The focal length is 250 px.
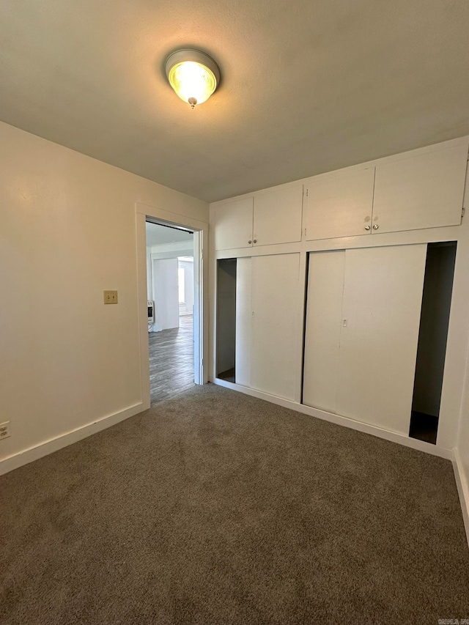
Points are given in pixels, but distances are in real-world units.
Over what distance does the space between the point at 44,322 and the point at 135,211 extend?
52.1 inches

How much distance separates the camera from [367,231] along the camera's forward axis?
7.32 feet

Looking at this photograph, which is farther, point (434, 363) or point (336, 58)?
point (434, 363)

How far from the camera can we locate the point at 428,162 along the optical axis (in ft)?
6.36

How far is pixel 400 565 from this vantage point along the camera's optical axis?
4.02 ft

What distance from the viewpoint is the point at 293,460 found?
6.47ft

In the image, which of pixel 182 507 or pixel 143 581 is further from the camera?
pixel 182 507

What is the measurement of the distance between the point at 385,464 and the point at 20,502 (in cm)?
255

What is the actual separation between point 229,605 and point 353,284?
2303mm

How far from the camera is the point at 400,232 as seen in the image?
6.85 ft

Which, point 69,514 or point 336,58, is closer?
point 336,58

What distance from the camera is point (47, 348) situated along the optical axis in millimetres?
2012

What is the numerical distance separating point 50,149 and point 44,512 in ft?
8.26

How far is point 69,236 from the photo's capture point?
2.07 meters

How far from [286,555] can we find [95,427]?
1902mm

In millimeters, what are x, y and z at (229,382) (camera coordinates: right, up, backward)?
(-75, -946, -3383)

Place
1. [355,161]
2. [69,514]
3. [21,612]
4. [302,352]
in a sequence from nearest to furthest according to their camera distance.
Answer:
[21,612] < [69,514] < [355,161] < [302,352]

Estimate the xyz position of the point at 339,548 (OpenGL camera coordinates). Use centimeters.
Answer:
(55, -124, -131)

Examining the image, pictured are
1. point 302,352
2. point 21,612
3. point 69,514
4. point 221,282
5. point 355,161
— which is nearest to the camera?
point 21,612

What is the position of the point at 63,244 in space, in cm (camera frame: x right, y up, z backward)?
(-141, 56, -204)

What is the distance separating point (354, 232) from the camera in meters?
2.30

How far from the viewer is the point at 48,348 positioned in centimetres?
202

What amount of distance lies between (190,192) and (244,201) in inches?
25.5
